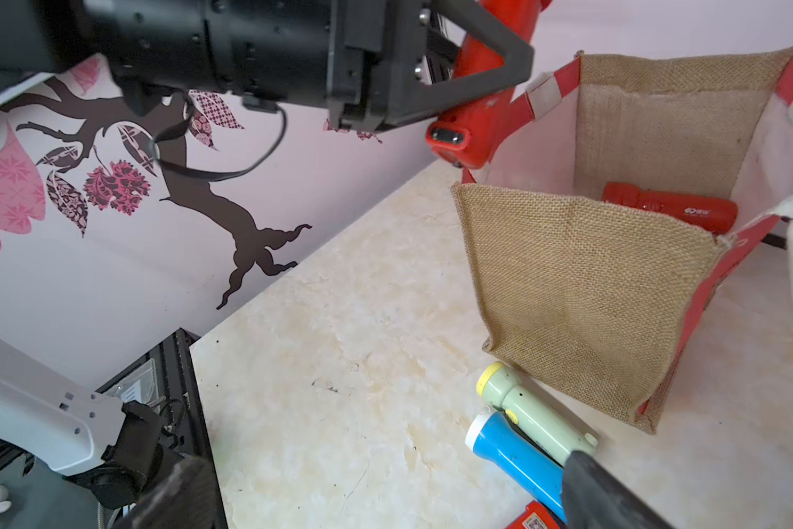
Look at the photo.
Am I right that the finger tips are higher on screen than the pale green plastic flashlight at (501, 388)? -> no
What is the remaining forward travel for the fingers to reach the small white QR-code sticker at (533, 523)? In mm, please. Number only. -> 129
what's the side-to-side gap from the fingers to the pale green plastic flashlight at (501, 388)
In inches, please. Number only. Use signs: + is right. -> 4.8
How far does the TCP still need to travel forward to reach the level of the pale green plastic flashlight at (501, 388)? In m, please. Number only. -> 0.236
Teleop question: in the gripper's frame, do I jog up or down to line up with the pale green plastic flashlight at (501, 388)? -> down
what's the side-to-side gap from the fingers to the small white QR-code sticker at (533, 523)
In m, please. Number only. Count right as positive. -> 0.128
